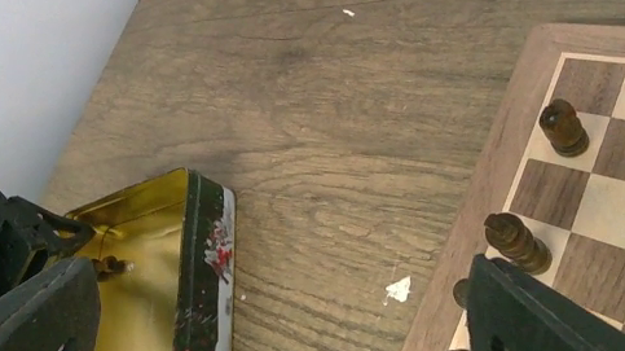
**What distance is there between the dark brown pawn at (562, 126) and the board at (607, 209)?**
Around 44 millimetres.

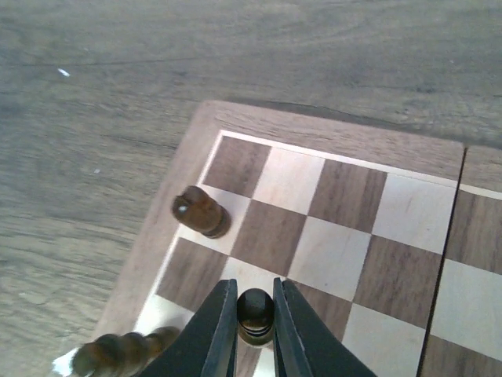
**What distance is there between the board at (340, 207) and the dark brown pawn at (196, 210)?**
Around 67 millimetres.

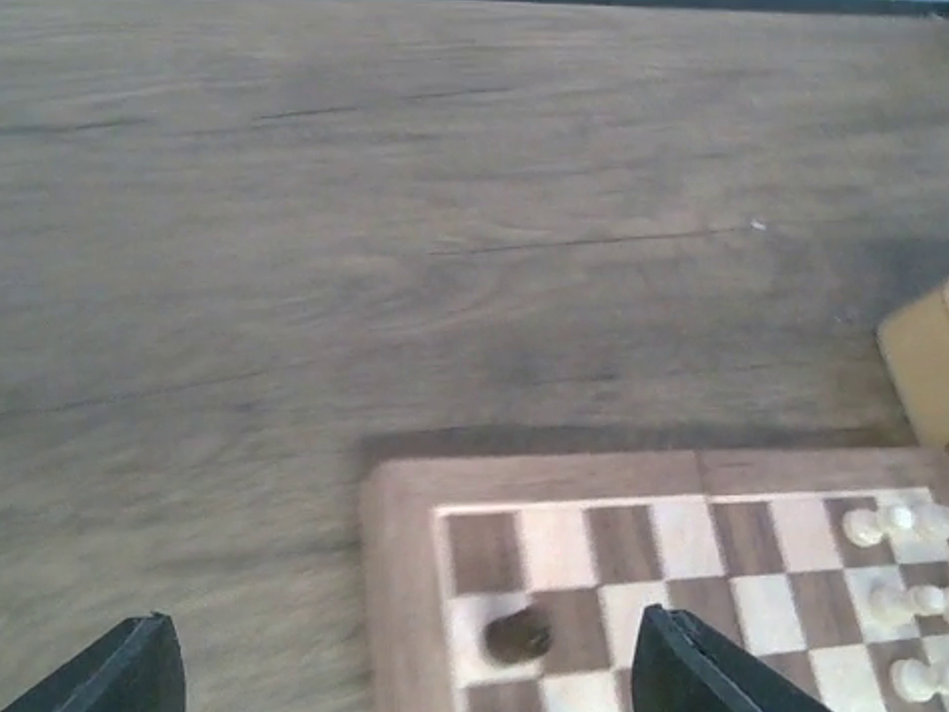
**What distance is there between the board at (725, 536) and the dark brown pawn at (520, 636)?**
Around 113 millimetres.

